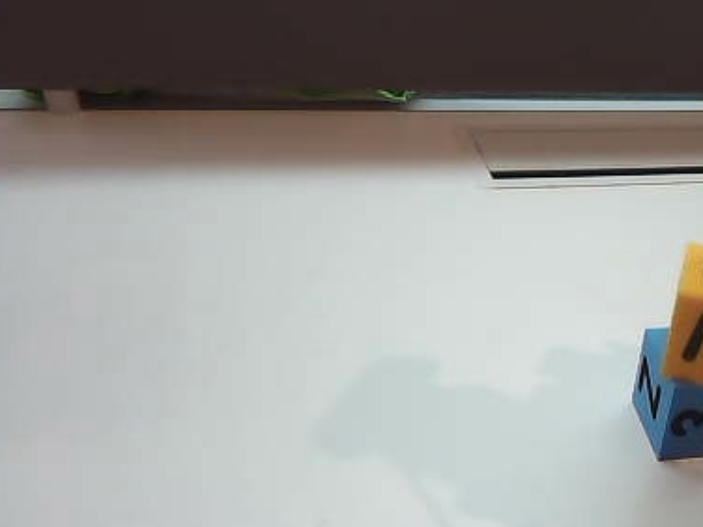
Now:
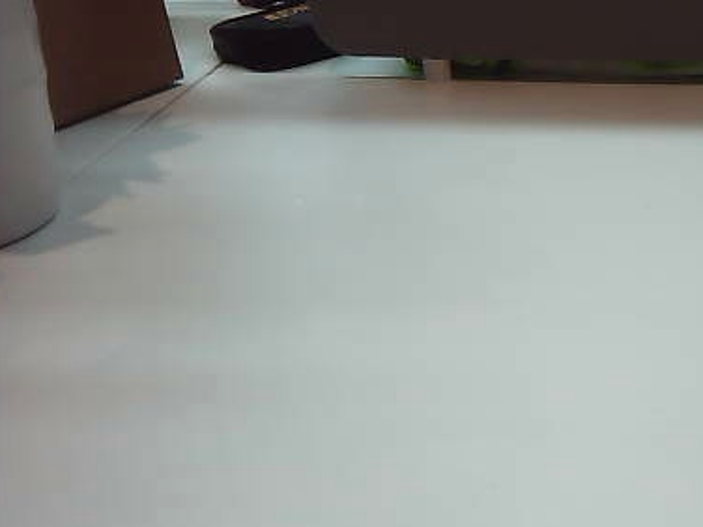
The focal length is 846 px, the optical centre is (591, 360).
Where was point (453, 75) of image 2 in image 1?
[82, 105]
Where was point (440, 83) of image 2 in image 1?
[67, 115]
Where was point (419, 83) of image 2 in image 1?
[43, 115]
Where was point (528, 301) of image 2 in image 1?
[186, 406]
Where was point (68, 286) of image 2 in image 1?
out of view
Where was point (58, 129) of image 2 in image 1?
out of view
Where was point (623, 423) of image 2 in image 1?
out of view
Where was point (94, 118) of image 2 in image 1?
out of view
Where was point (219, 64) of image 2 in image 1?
out of view
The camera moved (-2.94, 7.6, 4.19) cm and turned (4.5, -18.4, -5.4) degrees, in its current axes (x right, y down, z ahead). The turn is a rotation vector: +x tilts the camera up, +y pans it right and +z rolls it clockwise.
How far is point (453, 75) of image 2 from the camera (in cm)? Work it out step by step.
Same point in image 1: (82, 105)
Lens distortion: small
With the camera's turn undone = (82, 105) rotated by (-4.5, 18.4, 5.4) degrees = (426, 173)
Shift in y = 173 - 75 = 98 px
Pixels from centre = 173 - 360 = -187 px
Depth = (focal length * move down - pixels from centre * move ahead) / shift = (846 * 7.6 - (-187) * 4.19) / 98 = (6429.6 - (-783.53)) / 98 = 7213.13 / 98 = 73.6 cm
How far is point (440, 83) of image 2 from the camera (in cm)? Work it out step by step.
Same point in image 1: (67, 115)
Lens distortion: small
With the camera's turn undone = (67, 115) rotated by (-4.5, 18.4, 5.4) degrees = (414, 182)
Shift in y = 182 - 83 = 99 px
Pixels from centre = 182 - 360 = -178 px
Depth = (focal length * move down - pixels from centre * move ahead) / shift = (846 * 7.6 - (-178) * 4.19) / 99 = (6429.6 - (-745.82)) / 99 = 7175.42 / 99 = 72.5 cm
